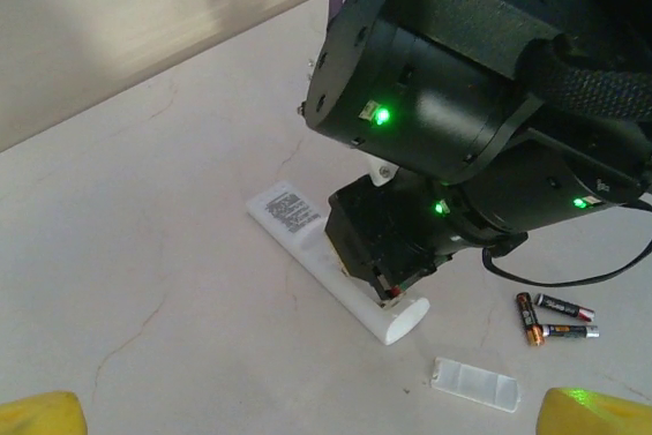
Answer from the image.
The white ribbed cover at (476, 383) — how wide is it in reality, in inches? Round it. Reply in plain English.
The width of the white ribbed cover at (476, 383) is 1 in.
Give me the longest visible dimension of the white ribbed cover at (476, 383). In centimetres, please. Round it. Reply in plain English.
Measured end to end, the white ribbed cover at (476, 383) is approximately 6 cm.
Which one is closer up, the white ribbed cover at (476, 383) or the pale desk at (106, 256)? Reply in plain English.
The white ribbed cover at (476, 383) and the pale desk at (106, 256) differ in depth, and the closer of them is the white ribbed cover.
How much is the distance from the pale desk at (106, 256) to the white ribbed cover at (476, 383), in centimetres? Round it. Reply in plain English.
distance from the pale desk at (106, 256) to the white ribbed cover at (476, 383) is roughly 32 cm
